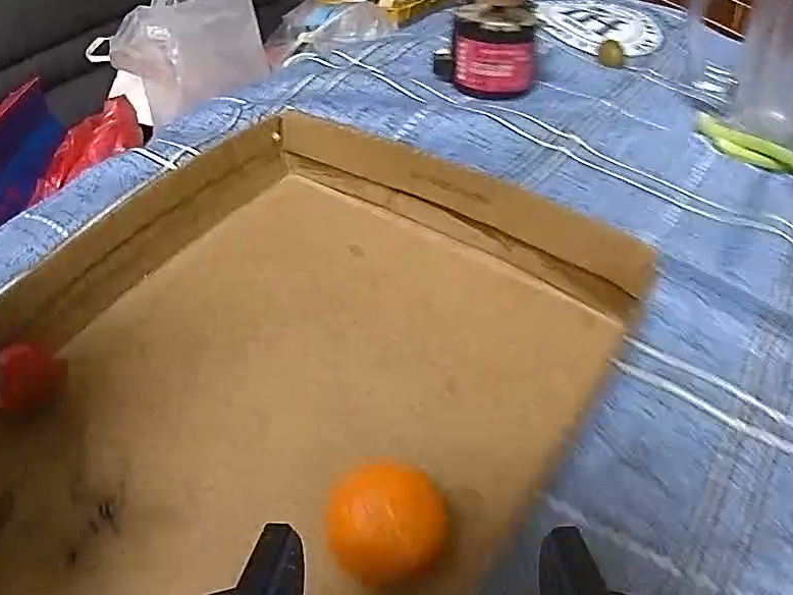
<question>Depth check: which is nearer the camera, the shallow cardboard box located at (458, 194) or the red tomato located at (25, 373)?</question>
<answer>the red tomato</answer>
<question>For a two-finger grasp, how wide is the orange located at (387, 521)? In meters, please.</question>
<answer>0.037 m</answer>
